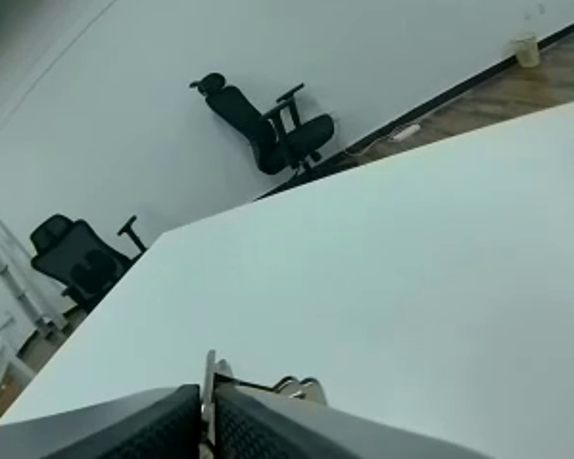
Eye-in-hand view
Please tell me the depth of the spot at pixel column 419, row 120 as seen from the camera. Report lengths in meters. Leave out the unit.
2.36
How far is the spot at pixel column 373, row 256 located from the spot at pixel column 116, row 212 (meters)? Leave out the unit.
2.58
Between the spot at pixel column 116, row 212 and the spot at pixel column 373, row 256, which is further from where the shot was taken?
spot at pixel column 116, row 212
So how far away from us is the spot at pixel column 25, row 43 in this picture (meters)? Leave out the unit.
1.53
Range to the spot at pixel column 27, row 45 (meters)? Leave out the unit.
1.54
